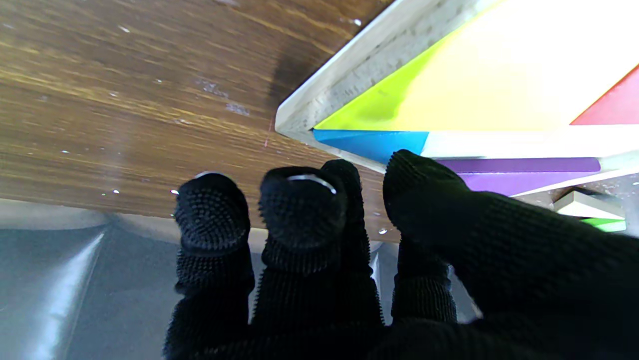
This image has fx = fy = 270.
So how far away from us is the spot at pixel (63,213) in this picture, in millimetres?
about 293 millimetres
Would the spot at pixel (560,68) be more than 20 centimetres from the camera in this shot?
no
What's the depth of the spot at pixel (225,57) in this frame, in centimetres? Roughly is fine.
about 9 centimetres
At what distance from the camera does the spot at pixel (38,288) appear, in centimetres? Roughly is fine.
about 28 centimetres
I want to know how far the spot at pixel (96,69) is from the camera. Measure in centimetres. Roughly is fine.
about 9 centimetres
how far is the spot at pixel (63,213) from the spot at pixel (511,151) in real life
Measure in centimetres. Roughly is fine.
about 41 centimetres
